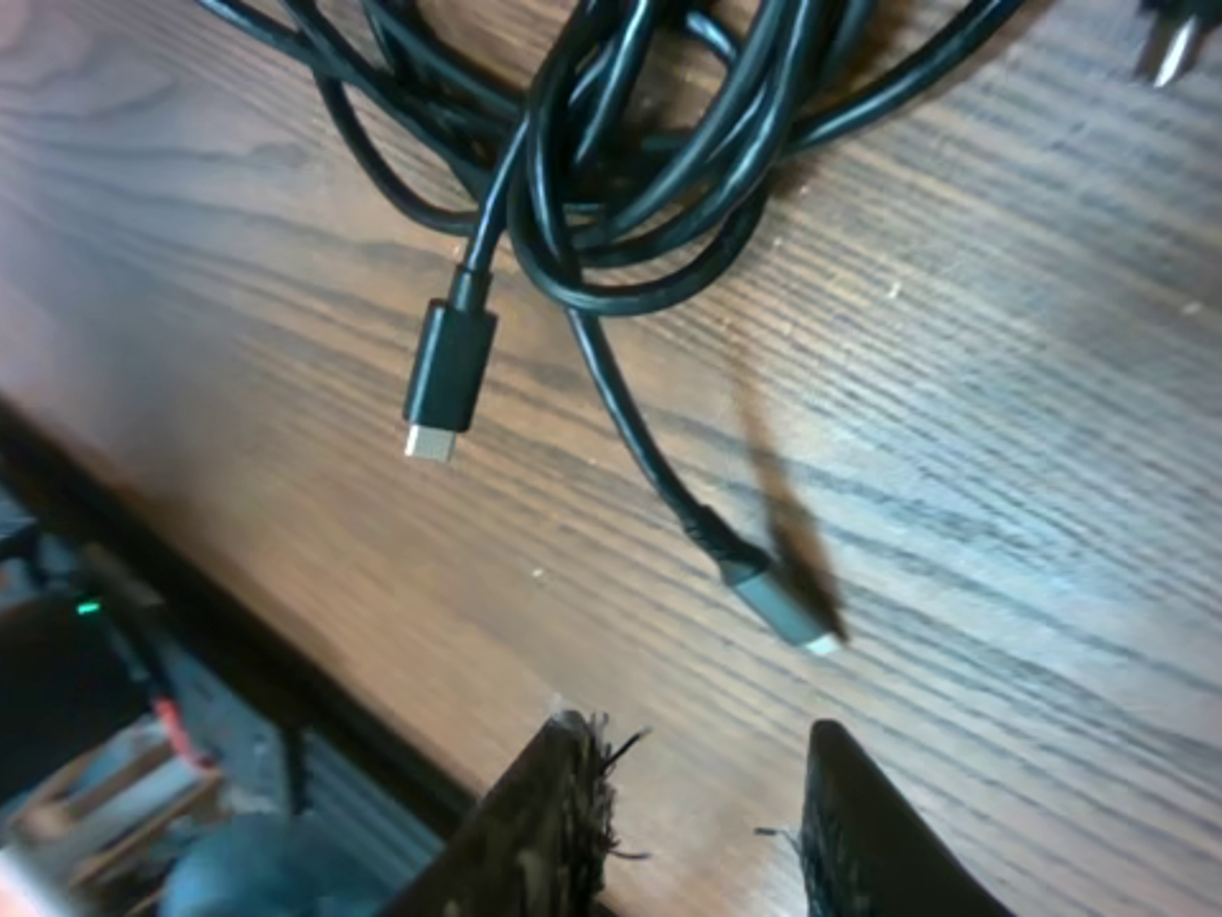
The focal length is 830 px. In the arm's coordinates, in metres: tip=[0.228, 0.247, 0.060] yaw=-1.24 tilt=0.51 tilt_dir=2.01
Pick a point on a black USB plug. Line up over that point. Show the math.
Black USB plug: at (456, 329)
Spot straight below the gripper: (902, 492)
Gap right in the picture ≈ -0.065 m
Gap up in the picture ≈ 0.031 m
Picture right, in the arm's axes = (cos(yaw), sin(yaw)) = (cos(-1.24), sin(-1.24)) = (0.325, -0.946)
Picture up, in the arm's axes = (-sin(yaw), cos(yaw)) = (0.946, 0.325)
Move = gap right · picture right + gap up · picture up = -0.065 · (0.325, -0.946) + 0.031 · (0.946, 0.325) = (0.008, 0.072) m
Target = tip + move = (0.228, 0.247) + (0.008, 0.072) = (0.236, 0.319) m
Length of the move = √(0.008² + 0.072²) = 0.072 m
Lined up before the move (within 0.02 m)? 0.072 ≥ 0.02, so no
